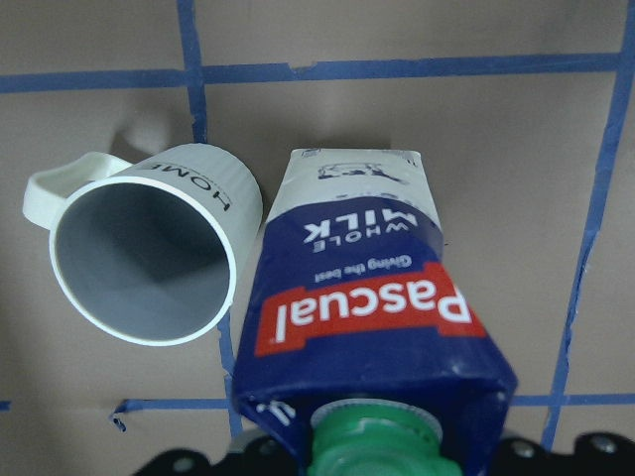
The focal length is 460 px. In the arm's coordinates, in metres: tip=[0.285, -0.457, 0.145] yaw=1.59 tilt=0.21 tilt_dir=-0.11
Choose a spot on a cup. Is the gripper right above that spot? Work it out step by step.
Cup: pixel (151, 238)
Where the gripper would land: (343, 252)
Gap right in the picture ≈ -0.120 m
Gap up in the picture ≈ 0.017 m
Picture right, in the arm's axes = (cos(yaw), sin(yaw)) = (cos(1.59), sin(1.59)) = (-0.019, 1.000)
Picture up, in the arm's axes = (-sin(yaw), cos(yaw)) = (-1.000, -0.019)
Move = gap right · picture right + gap up · picture up = -0.120 · (-0.019, 1.000) + 0.017 · (-1.000, -0.019) = (-0.015, -0.120) m
Target = tip + move = (0.285, -0.457) + (-0.015, -0.120) = (0.270, -0.577) m
Distance to move = √((-0.015)² + (-0.120)²) = 0.121 m
Lined up (within 0.02 m)? 0.121 ≥ 0.02, so no
